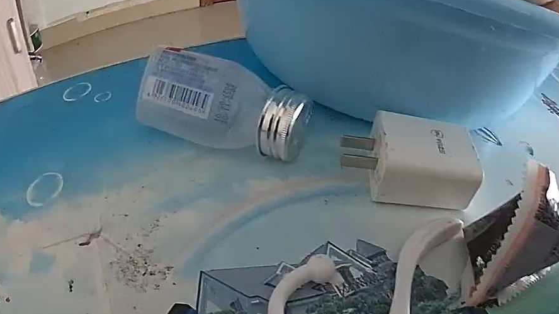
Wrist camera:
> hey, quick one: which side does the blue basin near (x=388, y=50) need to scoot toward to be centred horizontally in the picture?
Left.
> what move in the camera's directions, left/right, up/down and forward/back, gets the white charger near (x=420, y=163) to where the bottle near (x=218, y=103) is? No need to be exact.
Left 0.08 metres; up 0.03 metres; forward 0.00 metres.
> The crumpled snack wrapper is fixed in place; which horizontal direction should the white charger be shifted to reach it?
Right.
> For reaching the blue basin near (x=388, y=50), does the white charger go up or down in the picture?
Up.
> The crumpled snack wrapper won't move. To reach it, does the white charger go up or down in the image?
Down.
